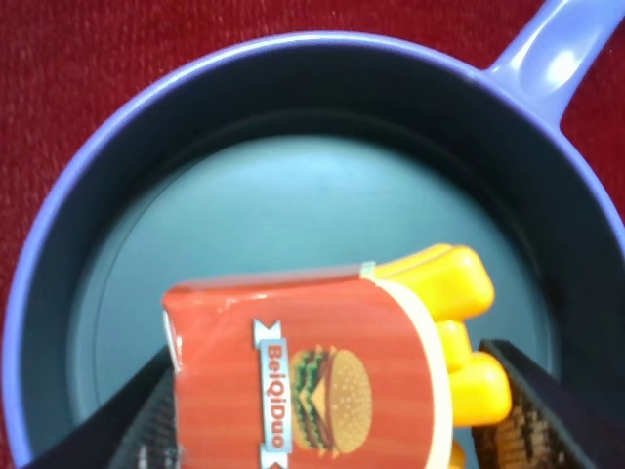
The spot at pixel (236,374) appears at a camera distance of 9.2 cm.
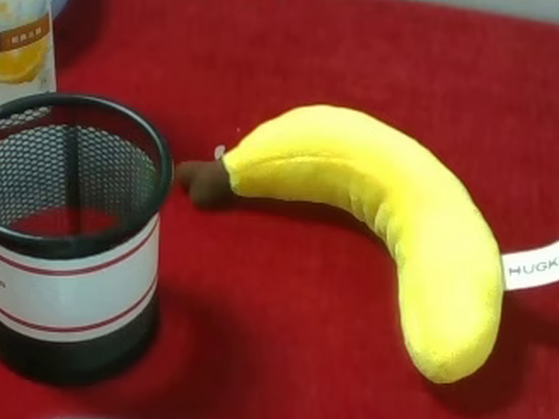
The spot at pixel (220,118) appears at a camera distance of 57.5 cm.
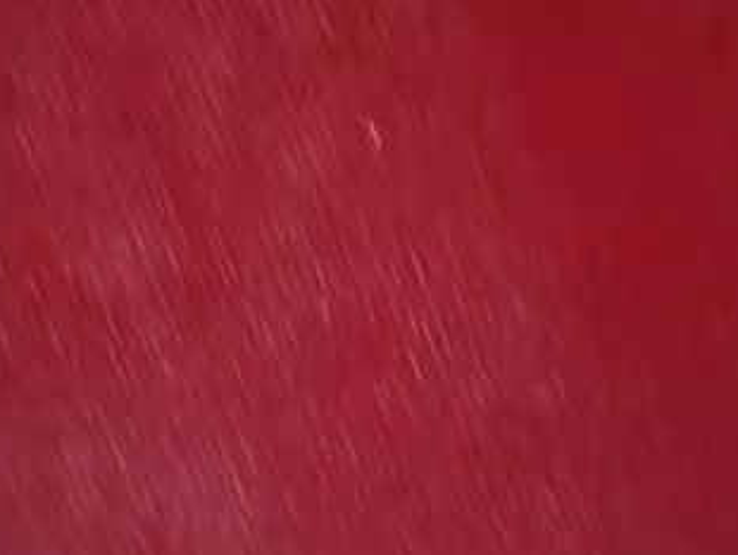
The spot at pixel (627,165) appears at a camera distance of 28.4 cm.
